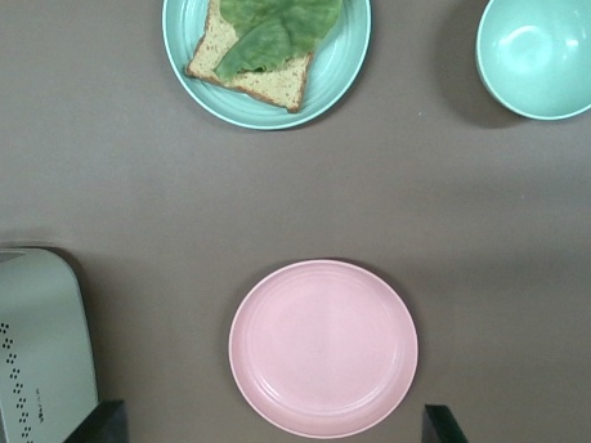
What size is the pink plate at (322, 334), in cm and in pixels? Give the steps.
Physical size ≈ 19.9 cm
Opposite edges: (229, 348), (416, 348)
Apparent size = 416 - 229 = 187 px
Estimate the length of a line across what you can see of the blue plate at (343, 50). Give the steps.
Physical size ≈ 19.9 cm
Opposite edges: (164, 28), (370, 28)
Apparent size = 370 - 164 = 206 px
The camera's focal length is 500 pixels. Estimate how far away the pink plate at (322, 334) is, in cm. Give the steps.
Distance from the camera = focal length · physical size / apparent size = 500 · 19.9 / 187 = 53.2 cm
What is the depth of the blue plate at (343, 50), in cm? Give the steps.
Distance from the camera = focal length · physical size / apparent size = 500 · 19.9 / 206 = 48.3 cm
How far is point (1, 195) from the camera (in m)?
0.535
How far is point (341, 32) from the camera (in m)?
0.486
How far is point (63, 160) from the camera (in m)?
0.526
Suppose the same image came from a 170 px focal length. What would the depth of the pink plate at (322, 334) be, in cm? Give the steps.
Distance from the camera = focal length · physical size / apparent size = 170 · 19.9 / 187 = 18.1 cm
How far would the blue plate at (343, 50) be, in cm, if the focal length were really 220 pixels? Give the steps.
Distance from the camera = focal length · physical size / apparent size = 220 · 19.9 / 206 = 21.3 cm
